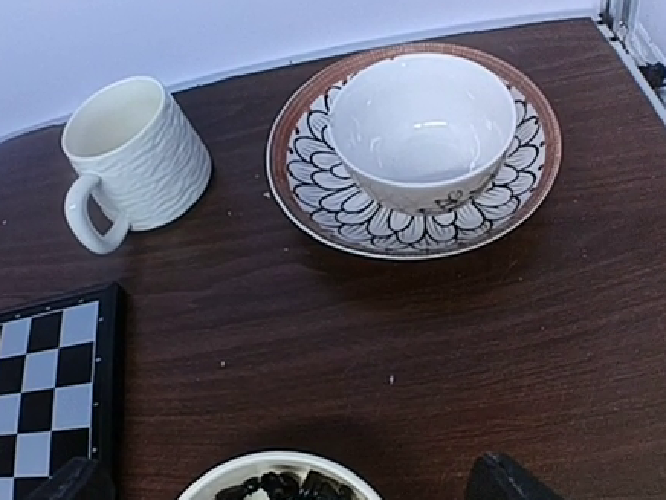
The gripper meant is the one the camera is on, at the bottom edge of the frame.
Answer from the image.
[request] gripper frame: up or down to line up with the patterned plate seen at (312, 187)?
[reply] down
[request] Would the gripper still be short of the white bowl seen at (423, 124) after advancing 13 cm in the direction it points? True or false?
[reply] True
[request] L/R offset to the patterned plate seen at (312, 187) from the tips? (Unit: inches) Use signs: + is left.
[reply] -0.8
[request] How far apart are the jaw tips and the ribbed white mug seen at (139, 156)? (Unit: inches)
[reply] 11.8
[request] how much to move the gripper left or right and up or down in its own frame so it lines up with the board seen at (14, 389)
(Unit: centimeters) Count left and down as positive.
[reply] (19.6, 16.1)
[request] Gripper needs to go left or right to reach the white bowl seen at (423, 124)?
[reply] right
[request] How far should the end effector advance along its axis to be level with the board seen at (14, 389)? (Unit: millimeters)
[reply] 187
